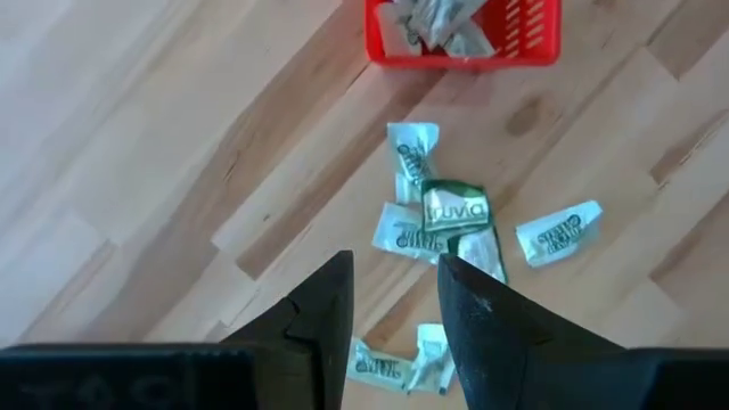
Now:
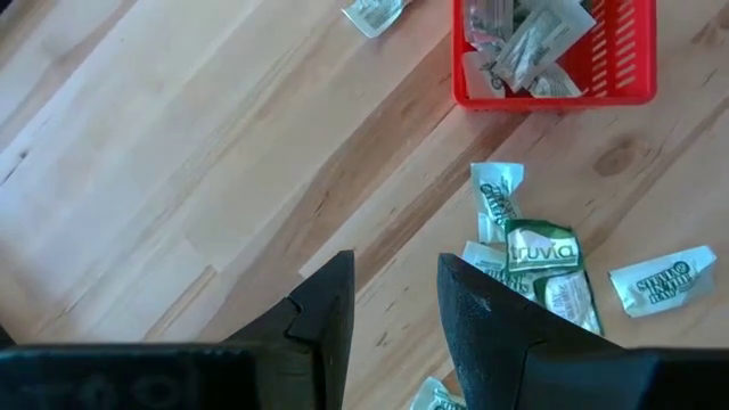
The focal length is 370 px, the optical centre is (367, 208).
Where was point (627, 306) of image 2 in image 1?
[529, 258]
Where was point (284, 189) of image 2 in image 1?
[189, 151]
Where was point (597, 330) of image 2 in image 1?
[503, 281]
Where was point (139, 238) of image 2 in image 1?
[14, 210]
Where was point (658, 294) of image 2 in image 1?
[555, 245]
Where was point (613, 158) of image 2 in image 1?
[522, 118]
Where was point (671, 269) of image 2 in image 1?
[566, 222]
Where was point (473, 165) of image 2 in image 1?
[389, 126]
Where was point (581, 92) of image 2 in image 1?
[494, 51]
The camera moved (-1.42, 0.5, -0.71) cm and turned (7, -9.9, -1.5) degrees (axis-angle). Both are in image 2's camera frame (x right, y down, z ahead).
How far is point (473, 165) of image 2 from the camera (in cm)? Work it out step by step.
Match in image 1: (389, 126)
Lens distortion: small
Without the rotation = (389, 126) rotated by (-7, 9.9, 1.5) degrees = (455, 172)
Parallax in x = 455 - 473 = -18 px
Pixels from centre = 455 - 367 = 88 px
Depth = (focal length · move right - pixels from centre · move ahead) / parallax = (370 · (-1.42) - 88 · (-0.71)) / (-18) = (-525.4 - (-62.48)) / (-18) = -462.92 / (-18) = 25.7 cm
